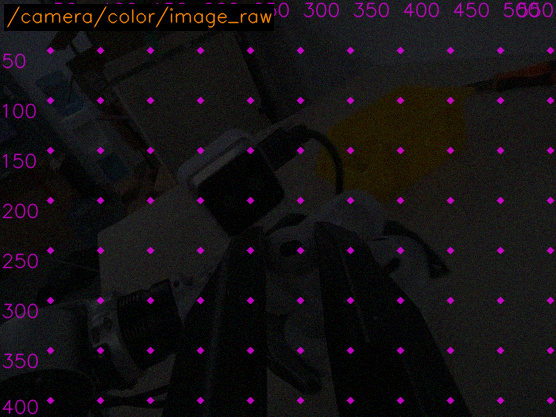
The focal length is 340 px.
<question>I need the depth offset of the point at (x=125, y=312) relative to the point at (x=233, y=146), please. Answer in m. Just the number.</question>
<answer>0.044</answer>
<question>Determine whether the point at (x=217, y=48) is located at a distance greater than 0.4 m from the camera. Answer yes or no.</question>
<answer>yes</answer>
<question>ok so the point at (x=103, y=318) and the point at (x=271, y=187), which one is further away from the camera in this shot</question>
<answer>point at (x=103, y=318)</answer>
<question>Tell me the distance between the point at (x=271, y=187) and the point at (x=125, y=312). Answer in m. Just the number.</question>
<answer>0.133</answer>
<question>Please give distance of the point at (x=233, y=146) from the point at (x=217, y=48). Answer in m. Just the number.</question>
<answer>0.912</answer>
